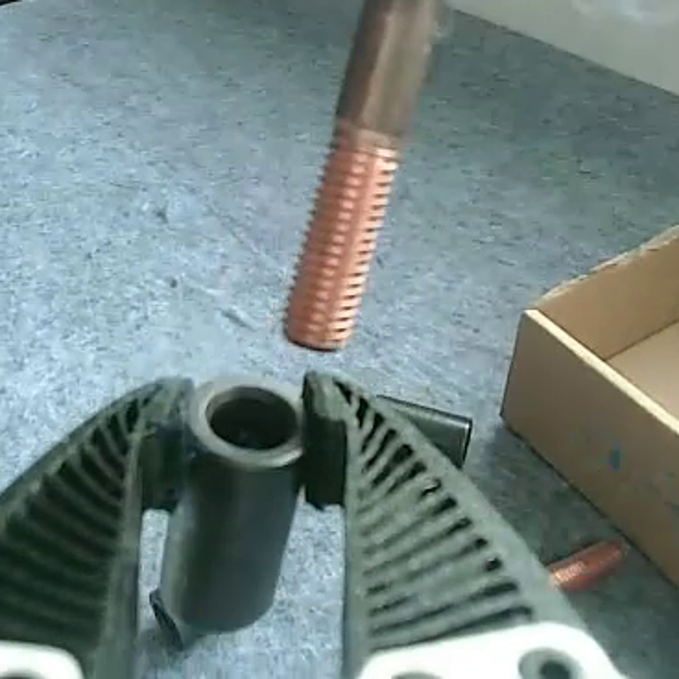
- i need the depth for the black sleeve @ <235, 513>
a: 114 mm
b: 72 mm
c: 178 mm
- a
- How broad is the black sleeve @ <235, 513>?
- 17 mm
